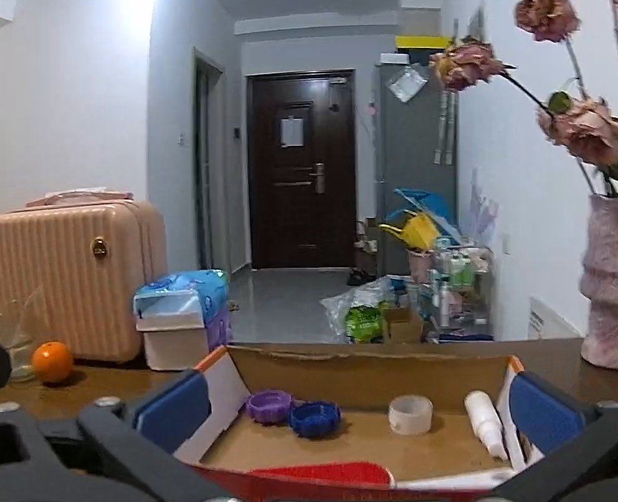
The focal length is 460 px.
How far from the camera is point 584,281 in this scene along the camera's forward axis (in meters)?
0.56

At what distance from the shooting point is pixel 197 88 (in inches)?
150.16

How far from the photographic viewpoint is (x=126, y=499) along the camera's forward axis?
0.182 ft

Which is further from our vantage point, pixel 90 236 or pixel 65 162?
pixel 65 162

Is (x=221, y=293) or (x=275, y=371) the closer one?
(x=275, y=371)

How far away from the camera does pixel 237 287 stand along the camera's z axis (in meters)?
4.37

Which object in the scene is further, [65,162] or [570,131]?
[65,162]

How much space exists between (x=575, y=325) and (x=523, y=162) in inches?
28.53

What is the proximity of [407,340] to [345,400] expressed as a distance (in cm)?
195.4

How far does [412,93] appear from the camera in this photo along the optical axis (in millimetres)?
2945

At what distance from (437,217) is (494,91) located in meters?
0.81

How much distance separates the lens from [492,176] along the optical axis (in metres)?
2.06

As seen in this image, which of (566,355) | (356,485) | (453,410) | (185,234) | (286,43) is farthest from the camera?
(286,43)

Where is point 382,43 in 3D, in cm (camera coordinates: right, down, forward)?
(73.3, -219.3, 451.1)

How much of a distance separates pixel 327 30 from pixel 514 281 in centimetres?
379.2

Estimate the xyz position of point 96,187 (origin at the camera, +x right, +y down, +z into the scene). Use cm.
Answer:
(-141.5, -42.0, 282.7)

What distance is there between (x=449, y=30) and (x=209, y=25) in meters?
2.11

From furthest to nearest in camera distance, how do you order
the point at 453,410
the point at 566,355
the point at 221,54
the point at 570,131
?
the point at 221,54, the point at 566,355, the point at 453,410, the point at 570,131

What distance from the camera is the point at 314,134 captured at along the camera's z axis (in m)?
4.81

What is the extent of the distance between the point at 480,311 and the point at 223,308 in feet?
5.55

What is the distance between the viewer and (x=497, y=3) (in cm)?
172.8

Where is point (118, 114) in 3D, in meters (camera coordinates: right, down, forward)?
(-1.256, -0.880, 2.750)

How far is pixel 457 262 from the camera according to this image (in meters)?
1.96
